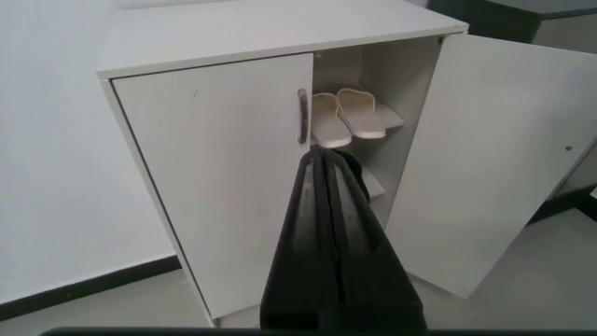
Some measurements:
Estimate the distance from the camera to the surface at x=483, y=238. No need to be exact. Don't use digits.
sixty-three centimetres
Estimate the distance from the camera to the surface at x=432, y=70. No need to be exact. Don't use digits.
fifty-two centimetres
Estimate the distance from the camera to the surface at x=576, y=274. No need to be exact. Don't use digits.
one hundred centimetres
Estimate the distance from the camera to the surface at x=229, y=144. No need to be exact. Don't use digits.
forty-three centimetres
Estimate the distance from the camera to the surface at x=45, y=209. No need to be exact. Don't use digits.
seventy centimetres
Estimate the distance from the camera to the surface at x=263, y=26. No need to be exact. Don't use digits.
forty-two centimetres
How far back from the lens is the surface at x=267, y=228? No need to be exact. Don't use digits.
fifty-seven centimetres
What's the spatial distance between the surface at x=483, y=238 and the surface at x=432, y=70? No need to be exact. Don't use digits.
thirty-six centimetres
